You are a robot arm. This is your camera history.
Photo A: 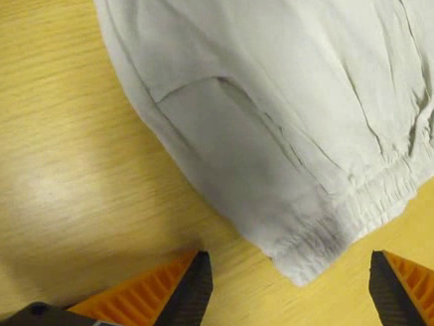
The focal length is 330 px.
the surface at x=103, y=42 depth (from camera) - 5.3 in.
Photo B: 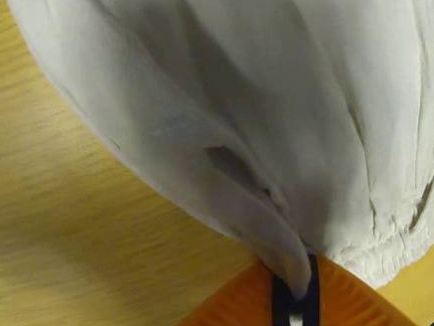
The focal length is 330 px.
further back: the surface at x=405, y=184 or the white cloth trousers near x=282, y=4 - The surface at x=405, y=184.
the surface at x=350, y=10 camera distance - 4.5 in.
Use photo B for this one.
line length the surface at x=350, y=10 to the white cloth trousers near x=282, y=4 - 1.4 in.
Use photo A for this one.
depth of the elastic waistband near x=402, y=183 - 7.4 in.
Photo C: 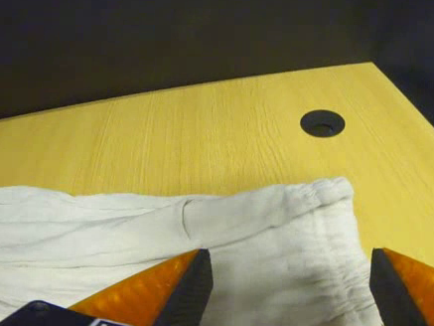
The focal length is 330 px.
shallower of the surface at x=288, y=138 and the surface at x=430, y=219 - The surface at x=430, y=219.
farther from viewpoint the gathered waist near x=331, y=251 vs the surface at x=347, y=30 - The surface at x=347, y=30.
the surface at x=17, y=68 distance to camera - 12.4 in.
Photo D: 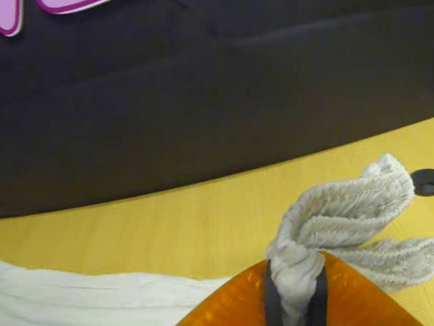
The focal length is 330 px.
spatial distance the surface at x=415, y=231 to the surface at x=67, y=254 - 19.8 in.
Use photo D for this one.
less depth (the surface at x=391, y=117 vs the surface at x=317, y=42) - The surface at x=317, y=42.
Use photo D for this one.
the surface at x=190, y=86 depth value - 14.2 in.
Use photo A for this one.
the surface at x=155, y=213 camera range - 5.9 in.
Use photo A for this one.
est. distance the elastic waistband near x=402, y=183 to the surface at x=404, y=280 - 4.1 in.
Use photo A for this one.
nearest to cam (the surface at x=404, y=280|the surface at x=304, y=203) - The surface at x=404, y=280.
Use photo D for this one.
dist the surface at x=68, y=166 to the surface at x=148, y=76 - 8.9 in.
